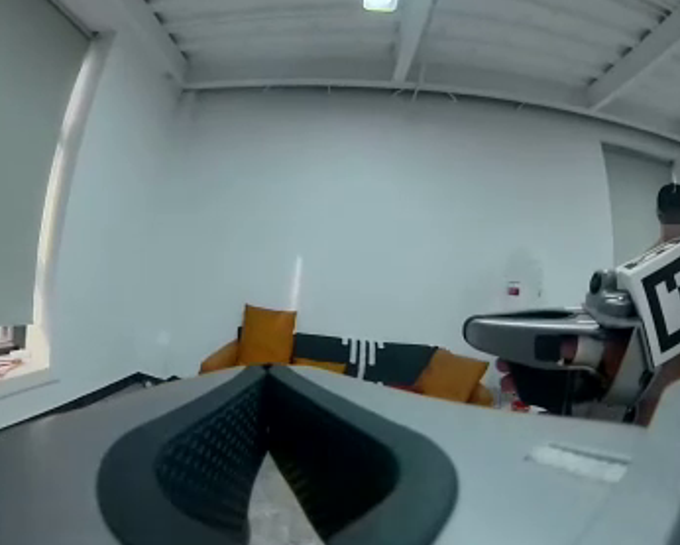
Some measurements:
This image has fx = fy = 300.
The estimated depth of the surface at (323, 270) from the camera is 2.31 metres.
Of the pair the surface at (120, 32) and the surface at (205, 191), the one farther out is the surface at (205, 191).
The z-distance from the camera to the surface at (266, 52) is 2.00 metres.
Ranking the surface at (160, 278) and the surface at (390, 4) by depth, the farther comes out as the surface at (160, 278).
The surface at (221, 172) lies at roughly 2.25 metres from the camera.
